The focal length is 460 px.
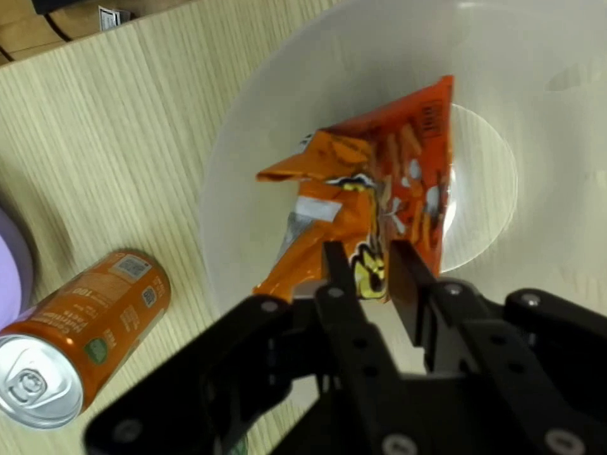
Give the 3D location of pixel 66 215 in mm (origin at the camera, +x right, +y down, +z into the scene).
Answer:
(-156, -8, 300)

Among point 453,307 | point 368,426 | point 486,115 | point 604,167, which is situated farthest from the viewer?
point 486,115

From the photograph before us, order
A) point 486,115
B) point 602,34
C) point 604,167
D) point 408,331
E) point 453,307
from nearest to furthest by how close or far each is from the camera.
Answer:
point 453,307 → point 408,331 → point 602,34 → point 604,167 → point 486,115

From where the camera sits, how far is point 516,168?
0.856ft

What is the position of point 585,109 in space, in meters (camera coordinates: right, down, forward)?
(0.140, -0.059, 0.237)

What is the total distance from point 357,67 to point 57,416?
0.23 m

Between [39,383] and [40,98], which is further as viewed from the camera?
[40,98]

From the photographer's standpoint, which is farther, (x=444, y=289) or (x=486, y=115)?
(x=486, y=115)

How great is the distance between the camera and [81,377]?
217 millimetres

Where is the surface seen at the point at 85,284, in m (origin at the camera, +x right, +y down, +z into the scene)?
(-0.122, 0.032, 0.254)

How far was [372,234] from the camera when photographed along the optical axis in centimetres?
20.0

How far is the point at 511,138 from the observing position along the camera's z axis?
10.10 inches

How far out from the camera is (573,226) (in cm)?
24.9

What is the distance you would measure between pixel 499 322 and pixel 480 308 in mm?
16

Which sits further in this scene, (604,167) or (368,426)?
(604,167)

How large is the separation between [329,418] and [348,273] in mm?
61

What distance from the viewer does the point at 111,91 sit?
27.3 cm

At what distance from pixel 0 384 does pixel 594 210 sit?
1.001ft

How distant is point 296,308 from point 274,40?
177 mm

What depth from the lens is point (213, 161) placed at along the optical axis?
7.84 inches

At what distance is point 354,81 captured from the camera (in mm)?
251

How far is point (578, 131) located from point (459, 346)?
18.7 centimetres

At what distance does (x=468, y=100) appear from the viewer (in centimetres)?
25.5
